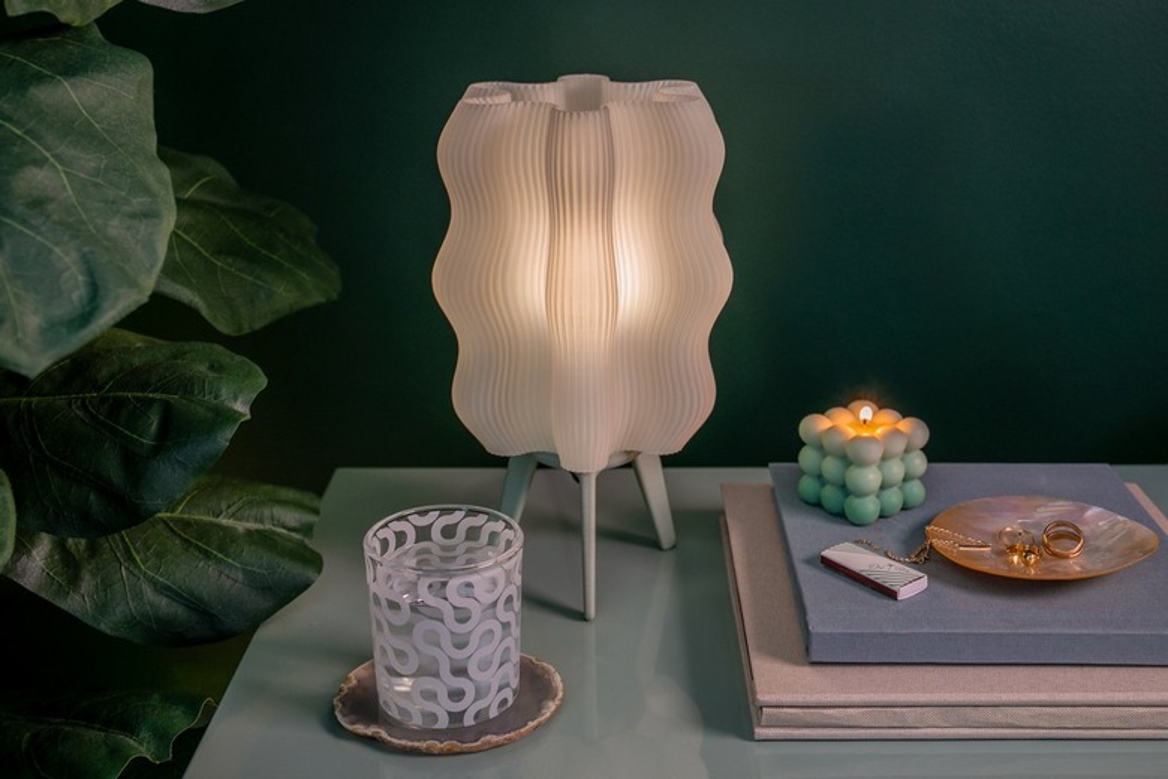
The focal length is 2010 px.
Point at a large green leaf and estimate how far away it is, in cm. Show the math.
Position in the image: (240, 250)
Endpoints: (159, 152), (303, 307)
Span in the image = sqrt((303 - 159)**2 + (307 - 152)**2) = 212 px
Physical span ~ 11.4 cm
Depth = focal length * physical span / span in the image = 2010 * 11.4 / 212 = 108.1 cm
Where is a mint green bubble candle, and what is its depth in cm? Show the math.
Position in the image: (863, 462)
Endpoints: (798, 457), (927, 466)
Span in the image = sqrt((927 - 798)**2 + (466 - 457)**2) = 129 px
Physical span ~ 7.1 cm
Depth = focal length * physical span / span in the image = 2010 * 7.1 / 129 = 110.6 cm
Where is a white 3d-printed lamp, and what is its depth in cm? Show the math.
Position in the image: (581, 277)
Endpoints: (577, 75), (590, 614)
Span in the image = sqrt((590 - 577)**2 + (614 - 75)**2) = 539 px
Physical span ~ 28.5 cm
Depth = focal length * physical span / span in the image = 2010 * 28.5 / 539 = 106.3 cm
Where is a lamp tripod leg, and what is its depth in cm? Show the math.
Position in the image: (589, 541)
Endpoints: (587, 474), (590, 620)
Span in the image = sqrt((590 - 587)**2 + (620 - 474)**2) = 146 px
Physical span ~ 7.8 cm
Depth = focal length * physical span / span in the image = 2010 * 7.8 / 146 = 107.4 cm
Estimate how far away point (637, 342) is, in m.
1.079
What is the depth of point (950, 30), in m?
1.203
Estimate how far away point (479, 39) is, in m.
1.212
